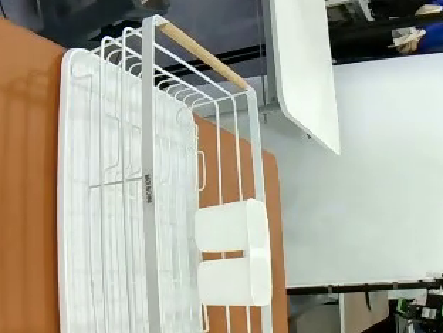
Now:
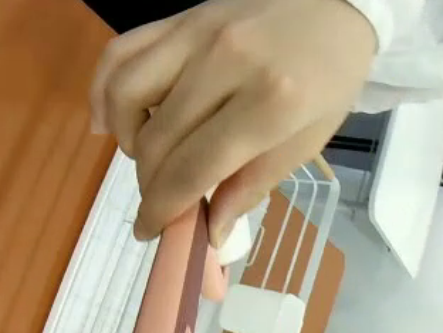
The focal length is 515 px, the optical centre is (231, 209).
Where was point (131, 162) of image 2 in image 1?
[75, 136]
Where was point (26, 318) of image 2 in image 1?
[40, 307]
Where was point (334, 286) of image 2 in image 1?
[275, 185]
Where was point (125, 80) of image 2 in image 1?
moved
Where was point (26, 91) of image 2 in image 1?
out of view
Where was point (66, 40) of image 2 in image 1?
out of view
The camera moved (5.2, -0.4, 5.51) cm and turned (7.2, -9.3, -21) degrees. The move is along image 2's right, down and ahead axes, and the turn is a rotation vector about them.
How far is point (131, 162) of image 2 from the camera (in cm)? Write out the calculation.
Match in image 1: (75, 136)
Lens distortion: too large to triangulate
Depth by eye ≈ 59.0 cm
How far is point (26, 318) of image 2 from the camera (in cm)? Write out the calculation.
Match in image 1: (40, 307)
Lens distortion: too large to triangulate
Depth by eye ≈ 49.8 cm
